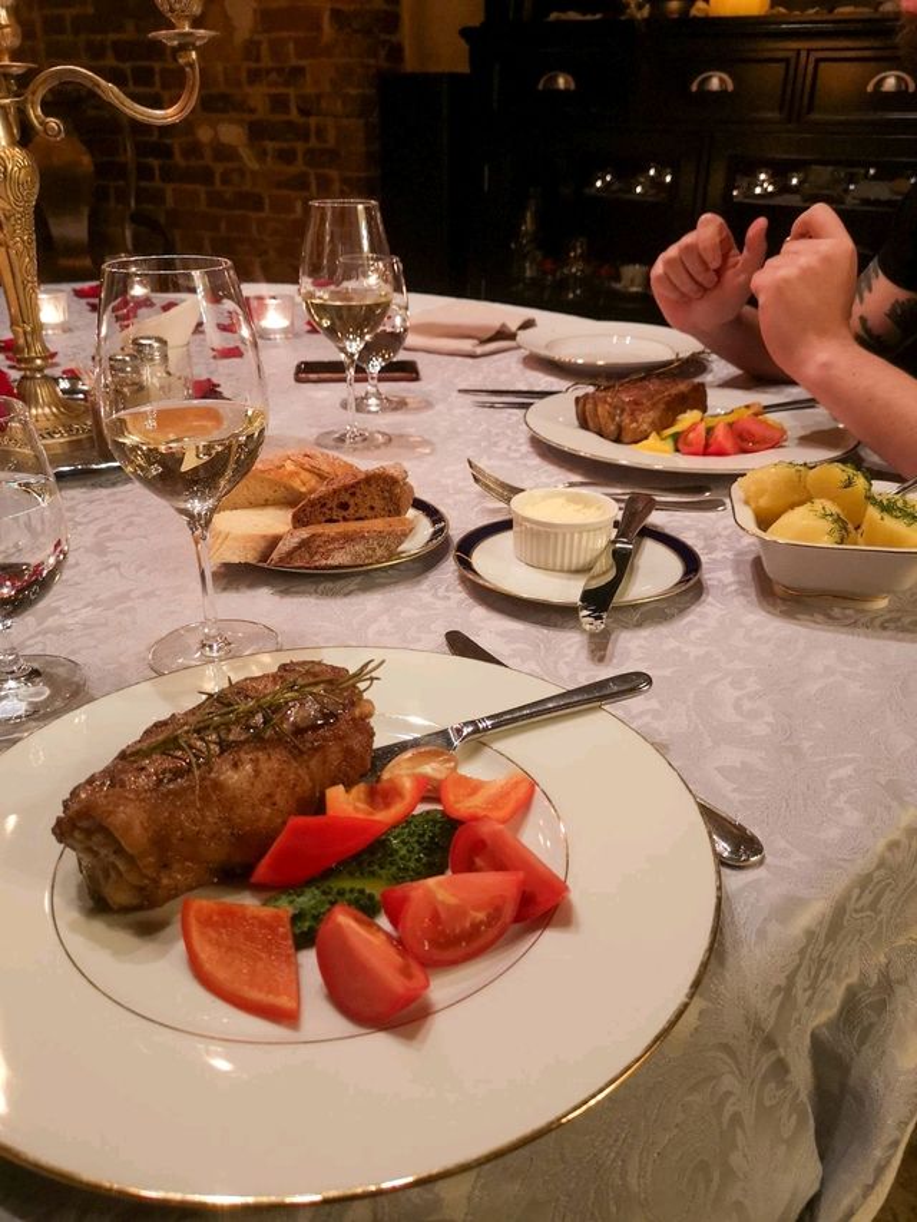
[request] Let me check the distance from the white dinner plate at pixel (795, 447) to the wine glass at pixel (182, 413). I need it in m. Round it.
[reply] They're about 0.48 metres apart.
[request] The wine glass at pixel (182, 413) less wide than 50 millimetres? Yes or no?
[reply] No
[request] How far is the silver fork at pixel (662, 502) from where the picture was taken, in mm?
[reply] Its depth is about 1015 millimetres.
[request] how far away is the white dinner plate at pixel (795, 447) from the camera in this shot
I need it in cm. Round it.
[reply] It's 108 centimetres away.
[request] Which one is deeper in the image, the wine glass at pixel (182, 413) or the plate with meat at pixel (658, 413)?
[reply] the plate with meat
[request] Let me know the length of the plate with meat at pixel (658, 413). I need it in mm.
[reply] Around 247 millimetres, longest side.
